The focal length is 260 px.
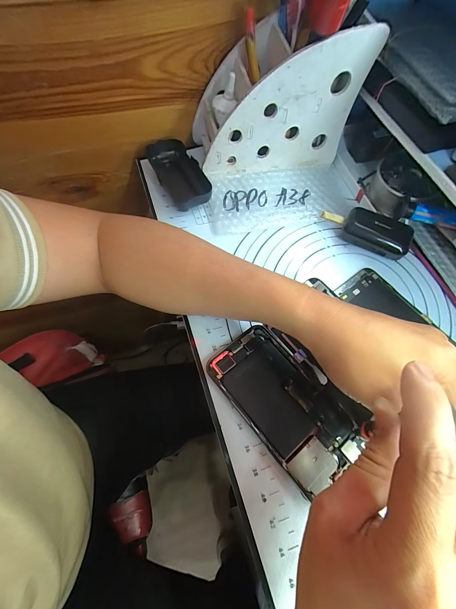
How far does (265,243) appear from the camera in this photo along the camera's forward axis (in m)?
0.330

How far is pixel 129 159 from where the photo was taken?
0.385 meters

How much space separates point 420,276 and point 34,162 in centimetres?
49.5

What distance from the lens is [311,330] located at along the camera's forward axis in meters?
0.185

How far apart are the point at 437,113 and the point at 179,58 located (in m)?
0.269

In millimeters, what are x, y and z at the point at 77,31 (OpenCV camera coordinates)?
(-141, -254, 263)

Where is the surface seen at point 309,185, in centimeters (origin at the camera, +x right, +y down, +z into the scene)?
(10.7, -15.5, 35.8)

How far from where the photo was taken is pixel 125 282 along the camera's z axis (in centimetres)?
26.3

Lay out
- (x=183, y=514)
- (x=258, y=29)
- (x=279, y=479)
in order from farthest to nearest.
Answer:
(x=183, y=514) > (x=258, y=29) > (x=279, y=479)

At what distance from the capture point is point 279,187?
0.353 meters

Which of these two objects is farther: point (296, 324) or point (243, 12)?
point (243, 12)

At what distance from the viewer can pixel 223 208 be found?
1.102 feet

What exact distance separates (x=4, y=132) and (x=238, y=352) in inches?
14.29

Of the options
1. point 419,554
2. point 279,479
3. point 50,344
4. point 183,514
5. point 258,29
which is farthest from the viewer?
point 183,514

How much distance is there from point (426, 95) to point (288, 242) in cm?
18.2

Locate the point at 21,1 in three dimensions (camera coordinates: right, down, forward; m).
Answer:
(-0.175, -0.255, 0.240)

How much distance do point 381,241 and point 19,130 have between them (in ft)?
1.430

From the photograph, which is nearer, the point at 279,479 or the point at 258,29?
the point at 279,479

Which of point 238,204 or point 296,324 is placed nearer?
point 296,324

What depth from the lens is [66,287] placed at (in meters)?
0.249

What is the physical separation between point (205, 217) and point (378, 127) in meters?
0.263

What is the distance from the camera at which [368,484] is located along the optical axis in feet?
0.418

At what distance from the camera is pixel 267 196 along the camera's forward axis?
0.346 m
